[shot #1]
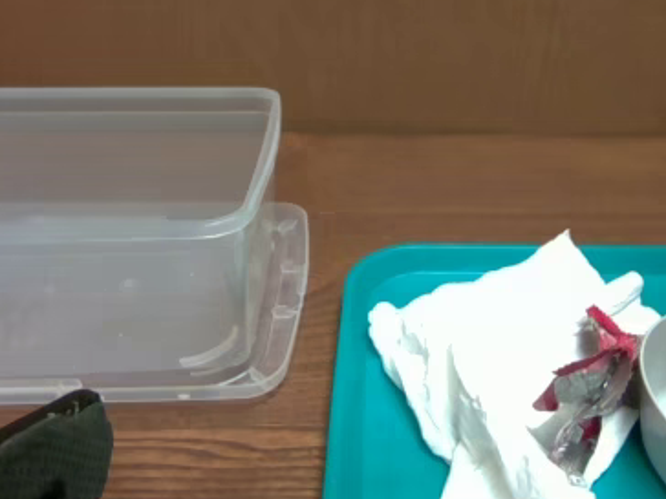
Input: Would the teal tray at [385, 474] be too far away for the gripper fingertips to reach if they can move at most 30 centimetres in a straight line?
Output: nope
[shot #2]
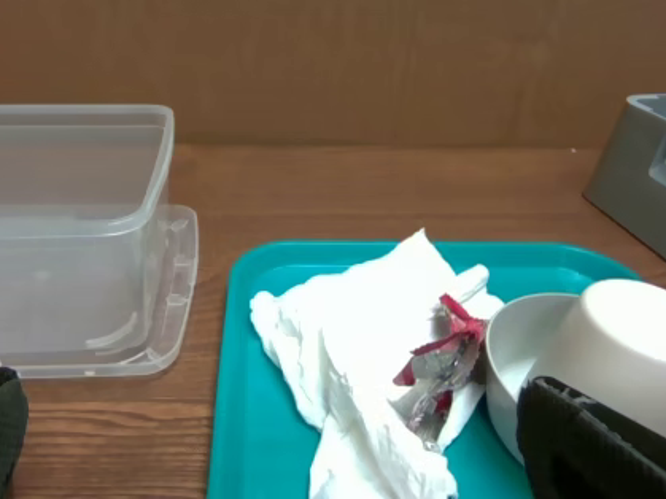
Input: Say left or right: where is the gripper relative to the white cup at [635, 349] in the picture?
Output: left
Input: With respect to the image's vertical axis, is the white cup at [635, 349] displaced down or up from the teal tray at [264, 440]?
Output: up
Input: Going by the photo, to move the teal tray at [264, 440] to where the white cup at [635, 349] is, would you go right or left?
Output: right
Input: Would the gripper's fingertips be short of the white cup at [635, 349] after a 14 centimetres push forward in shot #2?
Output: nope
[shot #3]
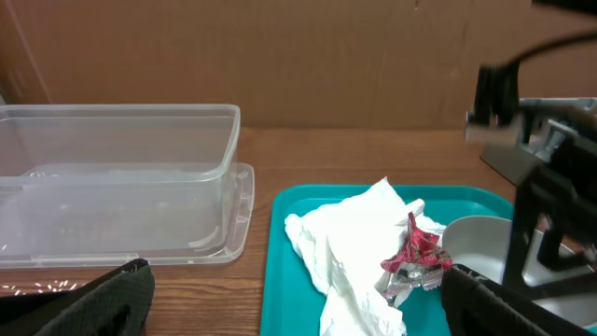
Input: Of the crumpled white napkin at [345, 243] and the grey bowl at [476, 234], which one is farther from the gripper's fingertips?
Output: the grey bowl
